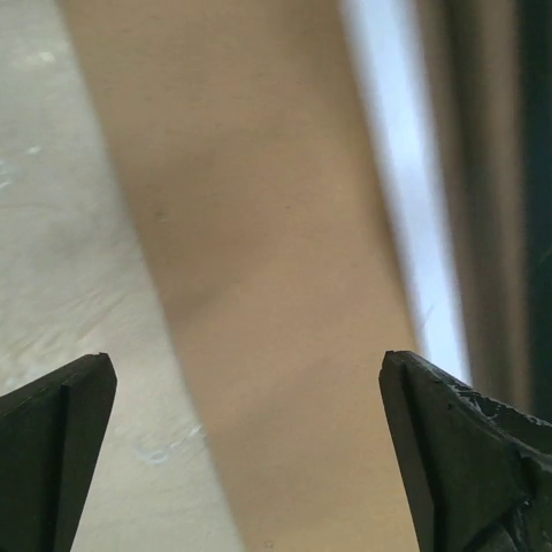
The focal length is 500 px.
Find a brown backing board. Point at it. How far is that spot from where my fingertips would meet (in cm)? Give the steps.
Where the fingertips would meet: at (249, 364), depth ≈ 14.8 cm
Brown backing board: at (219, 75), depth ≈ 19.4 cm
Ahead = object depth − fingertip depth = 19.4 − 14.8 = 4.6 cm
Right of the fingertips ≈ -1.4 cm
Down from the fingertips ≈ -10.6 cm
Distance = √(ahead² + right² + down²) = √(4.6² + (-1.4)² + (-10.6)²) = 11.6 cm
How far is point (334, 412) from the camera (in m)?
0.238
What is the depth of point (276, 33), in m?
0.193
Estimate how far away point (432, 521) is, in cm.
11.3
